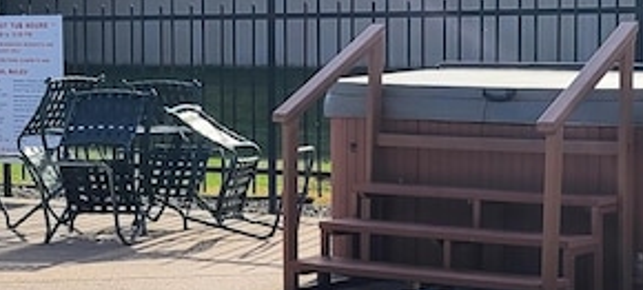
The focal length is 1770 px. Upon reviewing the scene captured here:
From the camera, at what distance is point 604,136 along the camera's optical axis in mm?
9066

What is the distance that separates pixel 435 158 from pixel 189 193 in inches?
121

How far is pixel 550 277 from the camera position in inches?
333

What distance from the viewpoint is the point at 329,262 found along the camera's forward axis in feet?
30.6

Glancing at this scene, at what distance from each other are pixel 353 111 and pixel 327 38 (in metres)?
20.3

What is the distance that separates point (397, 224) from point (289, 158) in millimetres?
746

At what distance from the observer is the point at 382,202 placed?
9711 millimetres

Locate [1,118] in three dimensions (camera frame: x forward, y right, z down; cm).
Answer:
(1470, -267, -22)

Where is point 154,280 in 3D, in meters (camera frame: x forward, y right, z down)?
(10.03, -0.95, 0.77)

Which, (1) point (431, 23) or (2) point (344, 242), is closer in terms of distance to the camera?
(2) point (344, 242)

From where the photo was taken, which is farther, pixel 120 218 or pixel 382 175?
pixel 120 218

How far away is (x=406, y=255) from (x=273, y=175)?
14.4 feet

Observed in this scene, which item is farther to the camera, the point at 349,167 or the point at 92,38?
the point at 92,38

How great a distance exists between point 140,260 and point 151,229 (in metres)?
1.70

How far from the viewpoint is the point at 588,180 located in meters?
9.13

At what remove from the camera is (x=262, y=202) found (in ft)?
48.8

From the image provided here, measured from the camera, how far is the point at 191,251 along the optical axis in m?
11.4

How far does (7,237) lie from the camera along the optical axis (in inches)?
482

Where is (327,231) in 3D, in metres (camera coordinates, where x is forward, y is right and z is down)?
(9.57, 0.03, 0.47)

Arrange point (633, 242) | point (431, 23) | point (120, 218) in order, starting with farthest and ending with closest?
point (431, 23) > point (120, 218) > point (633, 242)

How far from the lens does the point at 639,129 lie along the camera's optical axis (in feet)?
29.7

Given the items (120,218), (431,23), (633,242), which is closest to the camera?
(633,242)

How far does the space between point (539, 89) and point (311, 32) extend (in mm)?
22473
